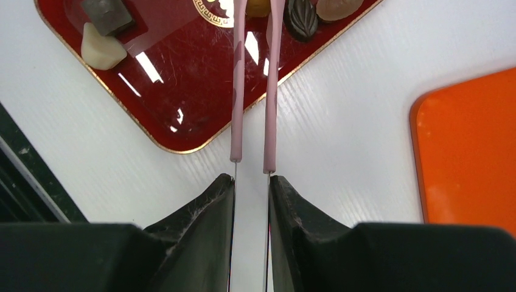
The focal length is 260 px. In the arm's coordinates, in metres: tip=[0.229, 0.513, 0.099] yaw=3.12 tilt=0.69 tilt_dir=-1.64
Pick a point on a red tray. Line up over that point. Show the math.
Red tray: pixel (169, 84)
Where the gripper would land: (249, 149)
Error right in the image ≈ -0.066 m
Error up in the image ≈ 0.055 m
Image right, in the arm's axes = (cos(yaw), sin(yaw)) = (cos(3.12), sin(3.12)) = (-1.000, 0.022)
Image up, in the arm's axes = (-sin(yaw), cos(yaw)) = (-0.022, -1.000)
Move = error right · image right + error up · image up = -0.066 · (-1.000, 0.022) + 0.055 · (-0.022, -1.000) = (0.065, -0.056) m
Target = tip + move = (0.229, 0.513) + (0.065, -0.056) = (0.294, 0.457) m
Length of the move = √(0.065² + (-0.056)²) = 0.086 m
Lined up before moving (within 0.02 m)? 0.086 ≥ 0.02, so no
